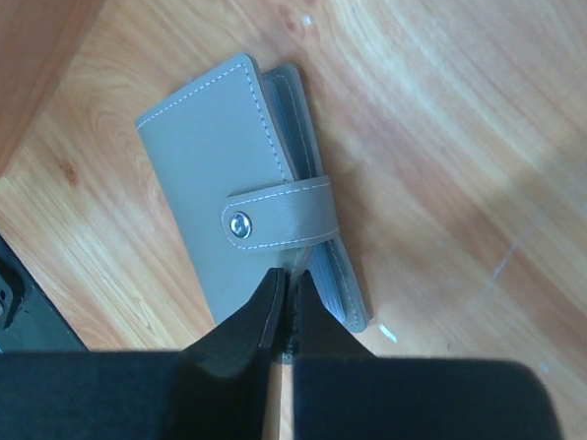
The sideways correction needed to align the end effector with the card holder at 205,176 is 33 mm left.
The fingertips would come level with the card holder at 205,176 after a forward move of 36 mm.
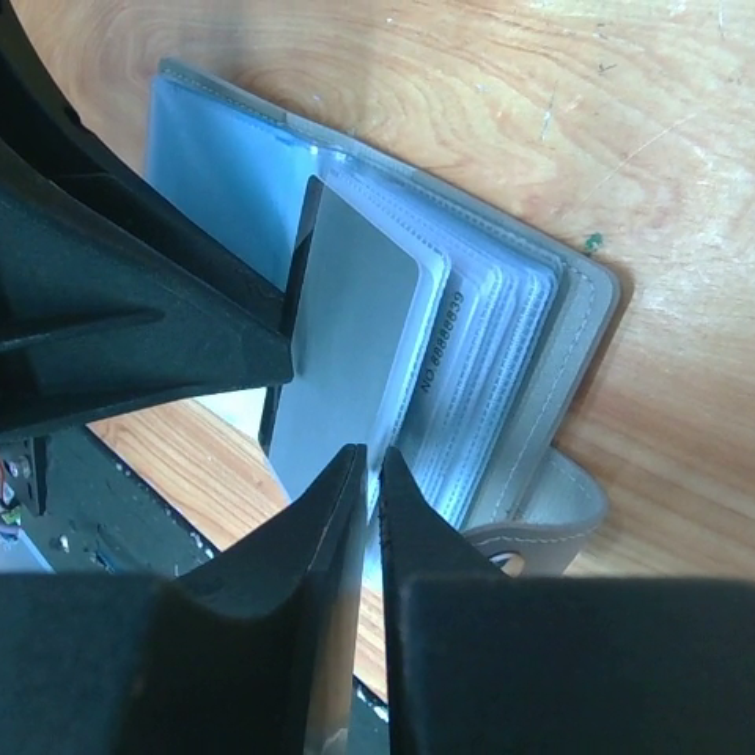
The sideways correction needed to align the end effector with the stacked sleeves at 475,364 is 22 mm right.
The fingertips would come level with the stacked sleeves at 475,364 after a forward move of 8 mm.
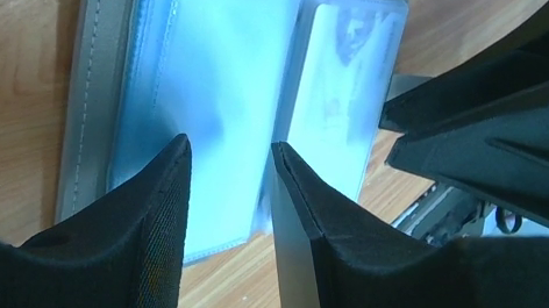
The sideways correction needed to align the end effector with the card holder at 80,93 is 38 mm left.
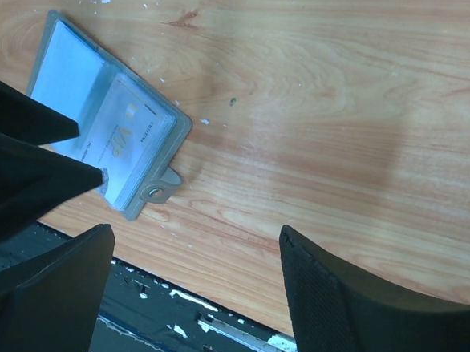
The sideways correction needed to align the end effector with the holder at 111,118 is 69 mm left.
